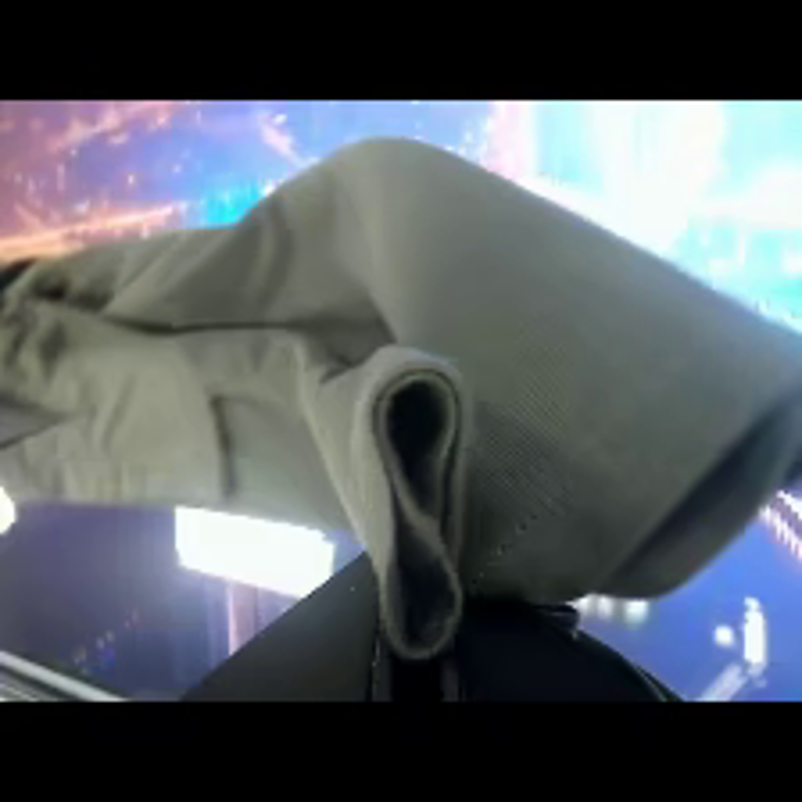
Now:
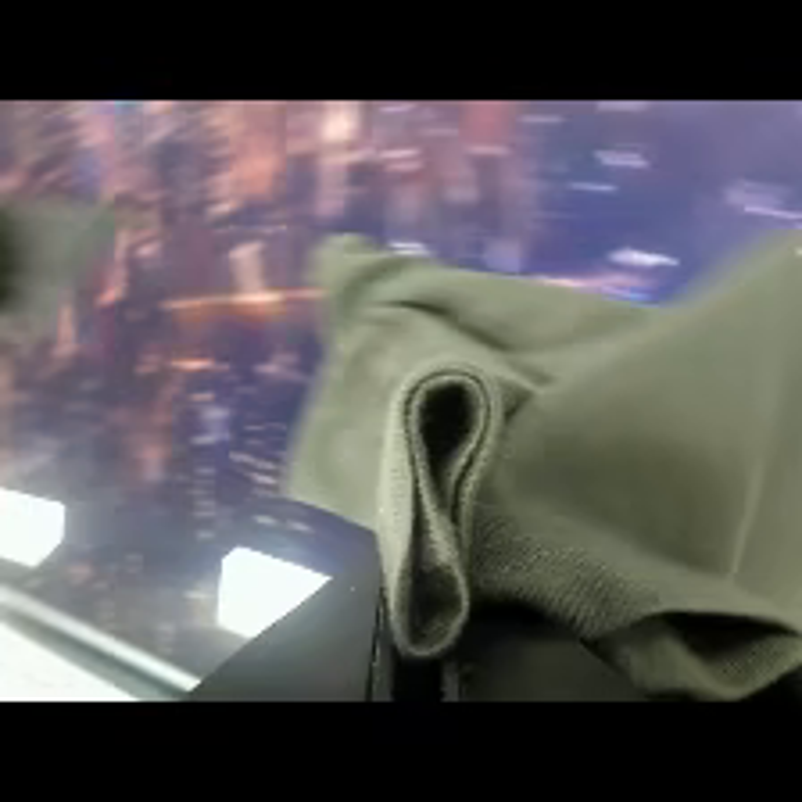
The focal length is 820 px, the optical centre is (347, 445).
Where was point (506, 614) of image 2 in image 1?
on the gripper
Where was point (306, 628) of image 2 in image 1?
on the gripper
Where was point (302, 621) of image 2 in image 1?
on the gripper
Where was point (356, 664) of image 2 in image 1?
on the gripper
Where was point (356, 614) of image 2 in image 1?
on the gripper
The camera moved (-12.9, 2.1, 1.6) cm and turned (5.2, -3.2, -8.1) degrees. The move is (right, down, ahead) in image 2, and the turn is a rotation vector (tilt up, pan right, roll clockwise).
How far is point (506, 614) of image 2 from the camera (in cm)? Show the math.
Match in image 1: it moves with the camera, so can't triangulate
Depth ≈ 12.7 cm
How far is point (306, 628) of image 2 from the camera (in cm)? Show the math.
Match in image 1: it moves with the camera, so can't triangulate
Depth ≈ 12.1 cm
